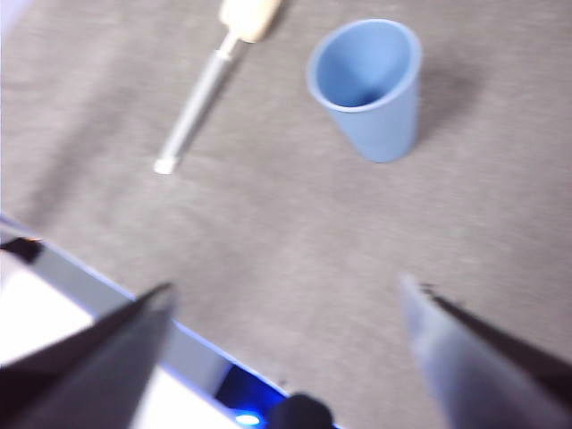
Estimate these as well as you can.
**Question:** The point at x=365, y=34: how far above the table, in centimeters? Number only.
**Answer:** 9.6

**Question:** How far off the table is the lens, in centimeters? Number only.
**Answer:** 35.0

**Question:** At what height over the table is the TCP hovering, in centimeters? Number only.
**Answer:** 22.5

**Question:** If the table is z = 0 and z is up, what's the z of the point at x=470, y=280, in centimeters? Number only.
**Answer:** 0.0

